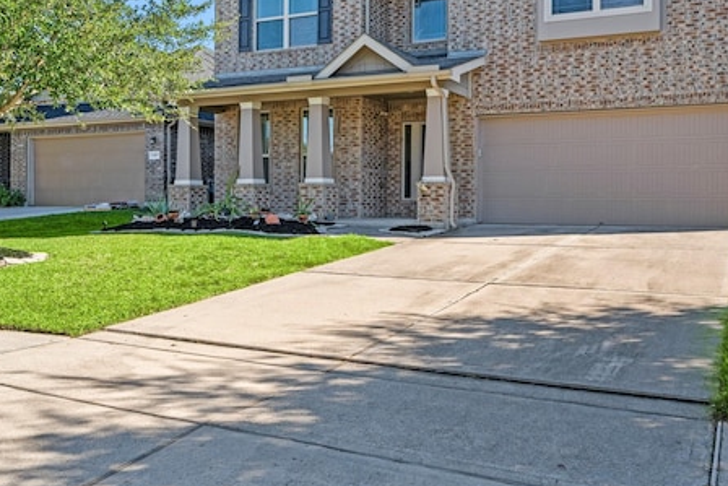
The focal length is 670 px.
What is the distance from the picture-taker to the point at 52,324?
21.0 ft

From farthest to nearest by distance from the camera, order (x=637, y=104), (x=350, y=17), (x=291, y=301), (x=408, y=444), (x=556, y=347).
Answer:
1. (x=350, y=17)
2. (x=637, y=104)
3. (x=291, y=301)
4. (x=556, y=347)
5. (x=408, y=444)

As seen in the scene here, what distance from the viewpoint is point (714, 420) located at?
3655 millimetres

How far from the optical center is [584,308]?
640cm

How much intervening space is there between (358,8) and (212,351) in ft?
40.3

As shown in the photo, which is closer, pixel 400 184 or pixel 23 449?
pixel 23 449

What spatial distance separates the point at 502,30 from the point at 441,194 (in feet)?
13.2

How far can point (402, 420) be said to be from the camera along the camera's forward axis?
384cm

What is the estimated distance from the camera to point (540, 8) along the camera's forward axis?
13753 millimetres

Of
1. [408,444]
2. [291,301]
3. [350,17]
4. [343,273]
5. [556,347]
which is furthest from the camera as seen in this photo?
[350,17]

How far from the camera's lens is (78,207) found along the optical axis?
21973 millimetres

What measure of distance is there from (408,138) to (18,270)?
945 centimetres

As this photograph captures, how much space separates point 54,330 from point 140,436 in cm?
294

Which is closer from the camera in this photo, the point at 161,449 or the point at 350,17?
the point at 161,449

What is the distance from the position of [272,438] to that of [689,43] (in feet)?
40.3

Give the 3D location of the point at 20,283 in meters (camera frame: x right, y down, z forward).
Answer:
(-4.18, 0.48, 8.49)

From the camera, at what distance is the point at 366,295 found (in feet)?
24.3

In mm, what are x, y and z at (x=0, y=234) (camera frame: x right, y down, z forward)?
(-7410, -188, 14210)

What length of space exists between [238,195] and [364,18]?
518 centimetres

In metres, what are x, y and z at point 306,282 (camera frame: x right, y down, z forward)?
(-0.70, 0.47, 8.31)

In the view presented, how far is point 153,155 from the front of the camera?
20.4 meters

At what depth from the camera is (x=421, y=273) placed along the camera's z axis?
851cm

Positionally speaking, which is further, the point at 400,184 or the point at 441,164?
the point at 400,184
